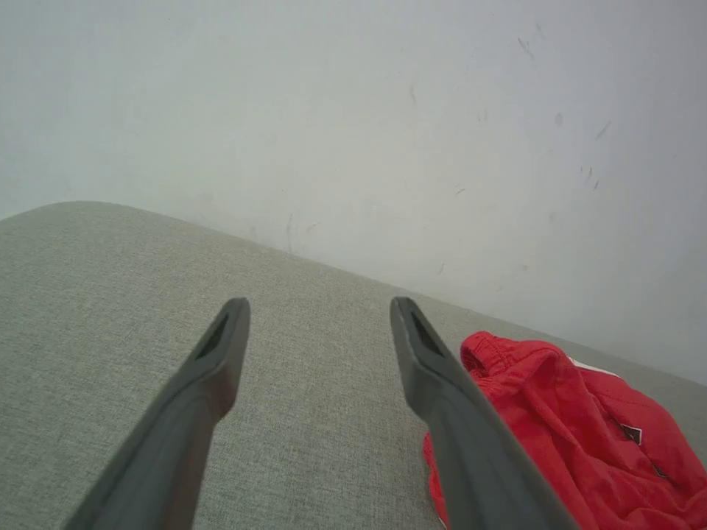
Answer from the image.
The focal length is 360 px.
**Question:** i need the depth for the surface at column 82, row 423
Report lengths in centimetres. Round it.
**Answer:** Looks like 19 centimetres.

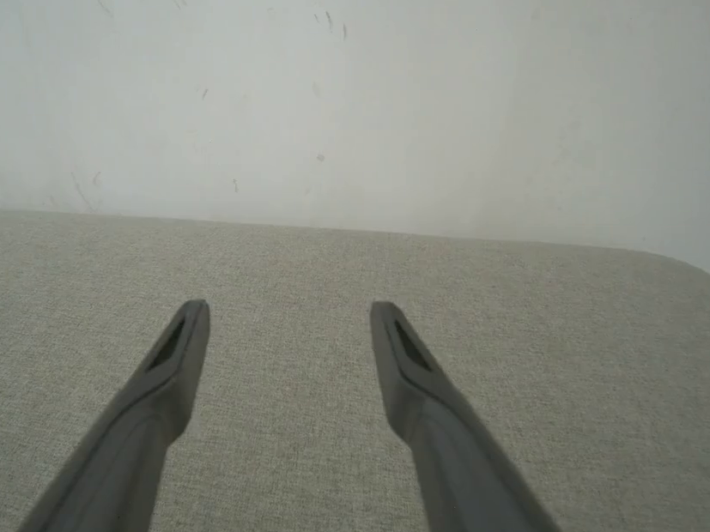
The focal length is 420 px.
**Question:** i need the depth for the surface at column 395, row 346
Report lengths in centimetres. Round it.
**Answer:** Looks like 9 centimetres.

